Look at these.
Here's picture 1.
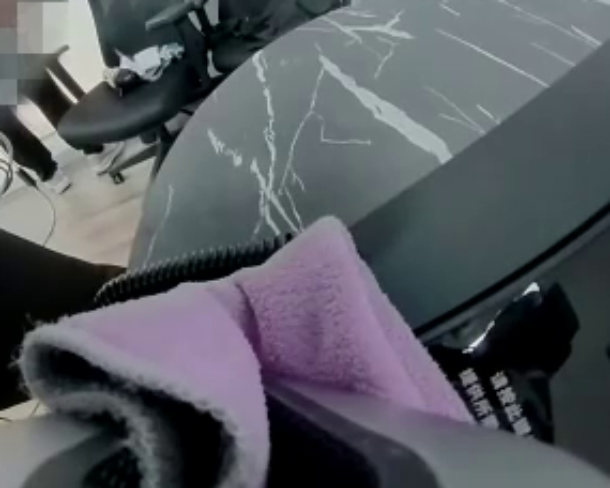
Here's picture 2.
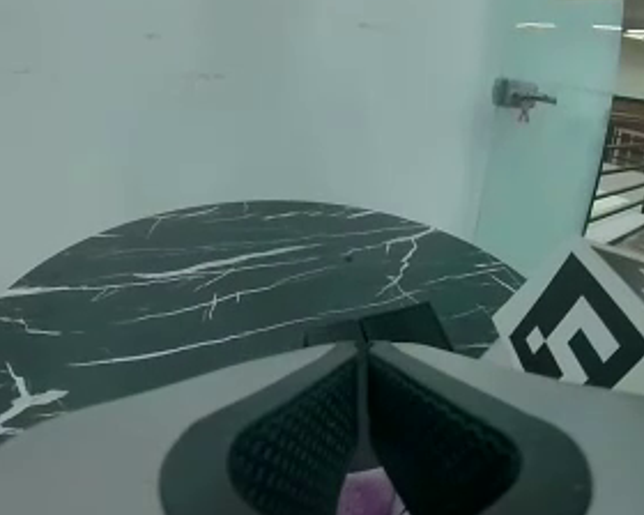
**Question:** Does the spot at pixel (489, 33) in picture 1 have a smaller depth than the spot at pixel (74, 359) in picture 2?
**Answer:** Yes.

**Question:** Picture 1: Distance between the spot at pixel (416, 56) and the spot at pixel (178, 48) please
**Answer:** Around 108.0 cm.

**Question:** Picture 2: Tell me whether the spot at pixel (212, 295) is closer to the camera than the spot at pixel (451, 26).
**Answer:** Yes.

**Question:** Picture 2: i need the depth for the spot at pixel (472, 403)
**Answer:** Around 7.9 cm.

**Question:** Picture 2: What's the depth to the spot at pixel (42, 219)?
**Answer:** Around 66.3 cm.

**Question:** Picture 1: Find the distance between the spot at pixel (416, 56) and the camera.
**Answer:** Around 28.6 cm.

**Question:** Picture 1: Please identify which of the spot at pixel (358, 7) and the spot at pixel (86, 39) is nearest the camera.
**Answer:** The spot at pixel (358, 7).

